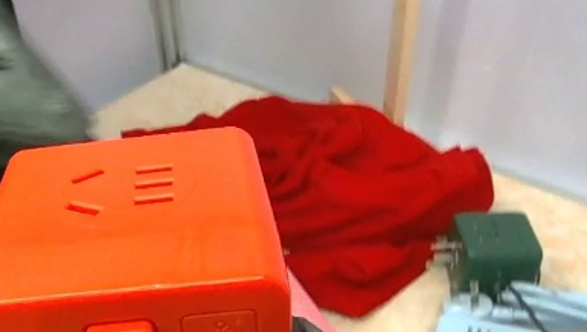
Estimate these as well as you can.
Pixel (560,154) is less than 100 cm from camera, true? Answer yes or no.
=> yes
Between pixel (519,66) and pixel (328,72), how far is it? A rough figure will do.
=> 22 cm or so.
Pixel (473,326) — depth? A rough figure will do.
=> Roughly 52 cm from the viewpoint.
